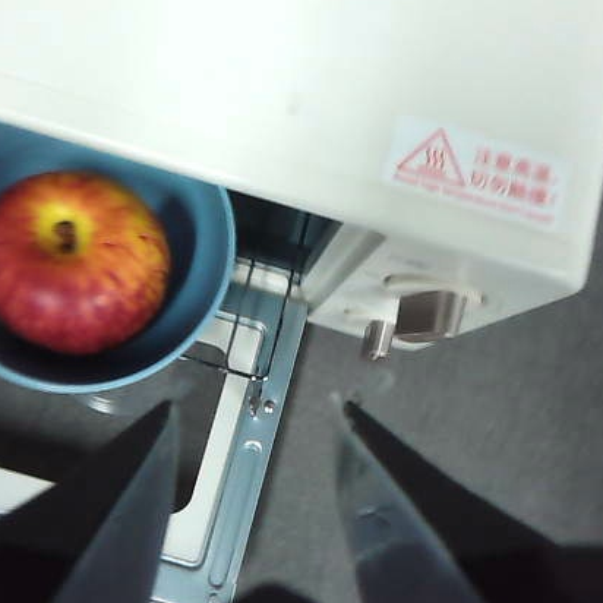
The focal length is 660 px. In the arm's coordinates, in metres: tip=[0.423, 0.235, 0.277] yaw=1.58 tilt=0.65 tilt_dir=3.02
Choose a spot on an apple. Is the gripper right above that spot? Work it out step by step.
Apple: at (70, 264)
Spot straight below the gripper: (214, 449)
Error right in the image ≈ -0.059 m
Error up in the image ≈ 0.063 m
Image right, in the arm's axes = (cos(yaw), sin(yaw)) = (cos(1.58), sin(1.58)) = (-0.009, 1.000)
Image up, in the arm's axes = (-sin(yaw), cos(yaw)) = (-1.000, -0.009)
Move = error right × image right + error up × image up = -0.059 × (-0.009, 1.000) + 0.063 × (-1.000, -0.009) = (-0.062, -0.060) m
New position = tip + move = (0.423, 0.235) + (-0.062, -0.060) = (0.361, 0.175) m
Distance to move = √((-0.062)² + (-0.060)²) = 0.086 m
Lined up (within 0.02 m)? 0.086 ≥ 0.02, so no
